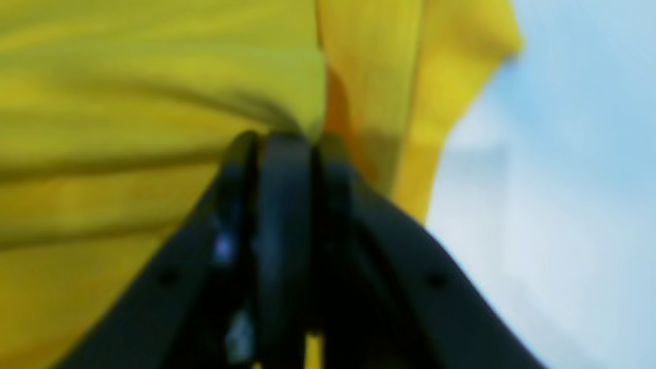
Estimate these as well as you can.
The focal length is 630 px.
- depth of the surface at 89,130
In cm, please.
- Around 15.7 cm
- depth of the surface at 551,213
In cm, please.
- Around 18.7 cm
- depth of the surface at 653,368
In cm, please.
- Around 19.7 cm
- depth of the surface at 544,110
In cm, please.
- Around 18.1 cm
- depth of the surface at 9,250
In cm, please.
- Around 16.6 cm
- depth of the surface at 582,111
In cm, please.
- Around 18.2 cm
